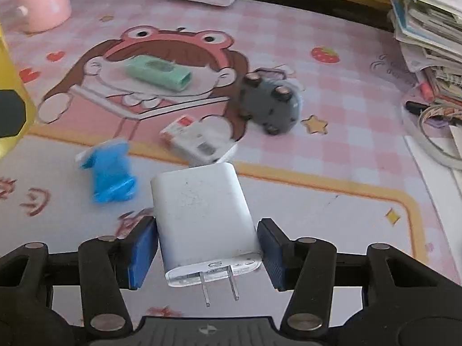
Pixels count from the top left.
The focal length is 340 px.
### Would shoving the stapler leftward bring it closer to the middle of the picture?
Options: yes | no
no

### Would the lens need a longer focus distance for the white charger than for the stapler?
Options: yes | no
no

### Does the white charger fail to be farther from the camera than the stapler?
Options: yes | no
yes

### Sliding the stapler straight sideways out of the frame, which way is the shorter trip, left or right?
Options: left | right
left

